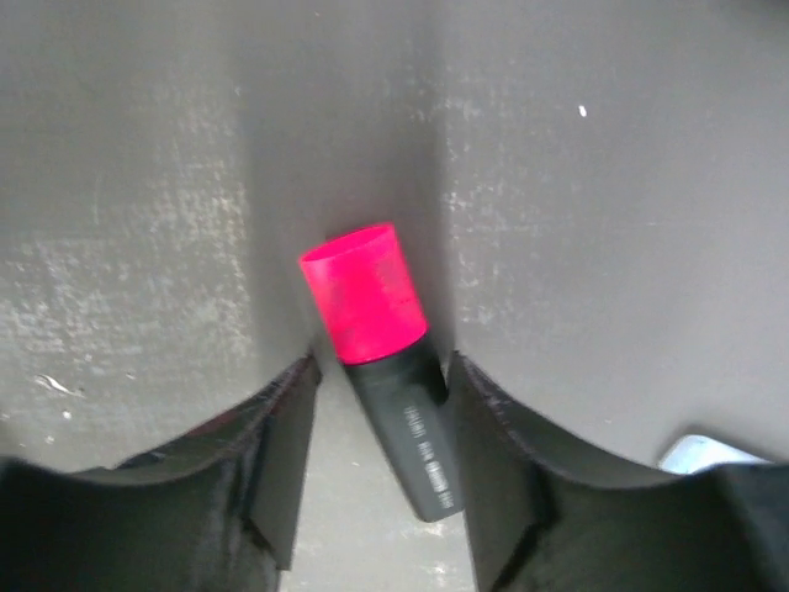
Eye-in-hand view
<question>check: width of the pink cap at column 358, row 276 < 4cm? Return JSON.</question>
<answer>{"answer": true}</answer>
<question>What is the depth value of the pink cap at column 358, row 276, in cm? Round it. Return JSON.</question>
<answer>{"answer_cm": 13}</answer>
